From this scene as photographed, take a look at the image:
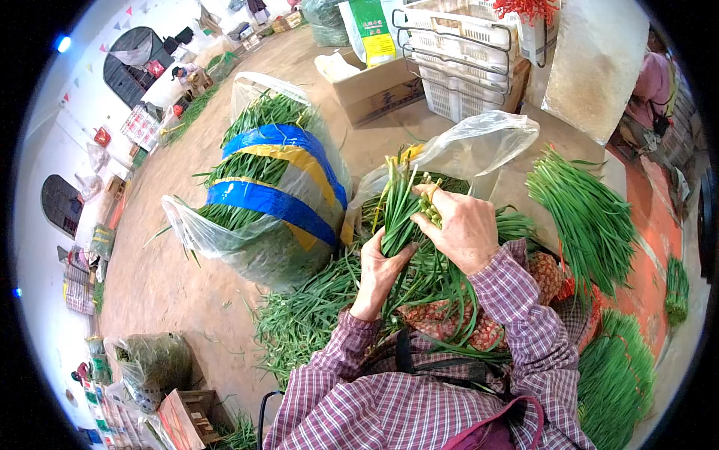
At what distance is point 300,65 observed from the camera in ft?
6.132

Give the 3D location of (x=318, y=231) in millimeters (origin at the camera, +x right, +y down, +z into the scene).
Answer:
(-138, 16, 663)

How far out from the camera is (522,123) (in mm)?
339

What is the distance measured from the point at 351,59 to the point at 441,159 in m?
0.793

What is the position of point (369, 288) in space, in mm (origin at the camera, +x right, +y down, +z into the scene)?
(5, 91, 331)

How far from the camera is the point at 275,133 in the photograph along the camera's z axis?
1.655 feet

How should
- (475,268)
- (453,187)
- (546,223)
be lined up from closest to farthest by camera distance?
(475,268) → (546,223) → (453,187)

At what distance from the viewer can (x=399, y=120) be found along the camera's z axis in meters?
1.127

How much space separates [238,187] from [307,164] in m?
0.178

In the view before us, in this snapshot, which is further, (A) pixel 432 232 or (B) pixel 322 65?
(B) pixel 322 65

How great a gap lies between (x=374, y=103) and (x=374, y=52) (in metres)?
0.298

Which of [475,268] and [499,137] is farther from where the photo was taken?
[499,137]

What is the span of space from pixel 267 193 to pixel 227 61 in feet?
13.894

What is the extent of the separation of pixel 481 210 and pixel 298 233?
439 millimetres

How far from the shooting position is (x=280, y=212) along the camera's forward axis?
495 millimetres

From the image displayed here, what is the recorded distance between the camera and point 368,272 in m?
0.335

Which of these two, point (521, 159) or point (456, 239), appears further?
point (521, 159)

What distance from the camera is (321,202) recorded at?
63.4cm

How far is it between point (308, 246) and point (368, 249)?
0.333 m

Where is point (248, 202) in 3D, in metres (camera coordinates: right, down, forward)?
(-0.261, -0.053, 0.468)

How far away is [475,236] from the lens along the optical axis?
0.765 feet

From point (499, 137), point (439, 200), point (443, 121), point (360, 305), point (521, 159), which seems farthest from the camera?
point (443, 121)

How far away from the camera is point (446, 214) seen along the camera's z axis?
0.804 feet
